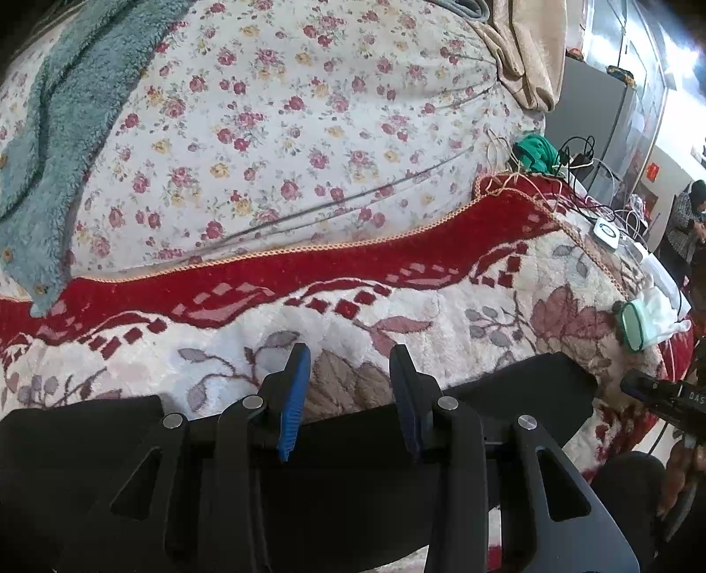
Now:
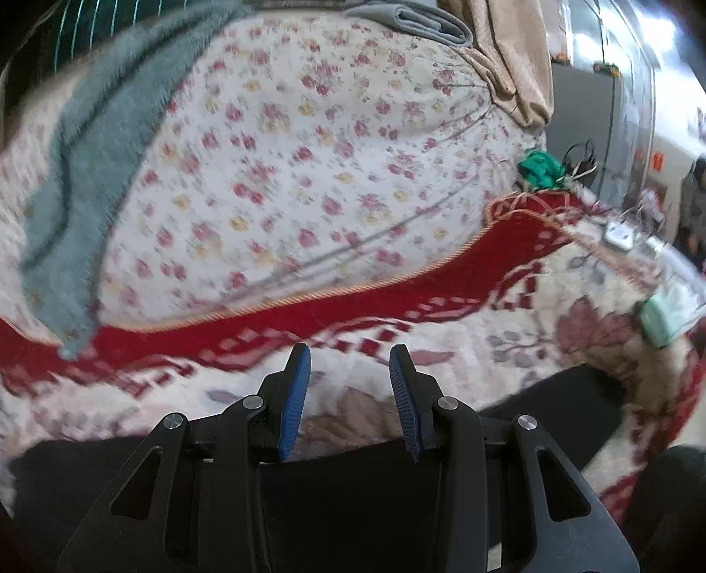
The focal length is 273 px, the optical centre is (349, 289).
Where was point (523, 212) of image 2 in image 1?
[514, 191]
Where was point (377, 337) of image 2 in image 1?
[356, 299]
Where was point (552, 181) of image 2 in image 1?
[545, 166]
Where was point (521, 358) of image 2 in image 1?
[497, 336]
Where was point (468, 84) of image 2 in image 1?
[477, 57]
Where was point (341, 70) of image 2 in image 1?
[347, 23]
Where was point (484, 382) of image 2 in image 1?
[459, 357]
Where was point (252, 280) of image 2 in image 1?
[229, 230]
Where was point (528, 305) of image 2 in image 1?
[508, 284]
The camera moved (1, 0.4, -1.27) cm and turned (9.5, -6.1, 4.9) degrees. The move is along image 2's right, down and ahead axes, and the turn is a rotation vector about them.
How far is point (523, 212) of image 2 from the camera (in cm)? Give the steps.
Match in image 1: (514, 191)
Lens distortion: too large to triangulate
Depth ≈ 42.0 cm
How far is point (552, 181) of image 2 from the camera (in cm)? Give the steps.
Match in image 1: (545, 166)
Lens distortion: too large to triangulate
Depth ≈ 49.3 cm
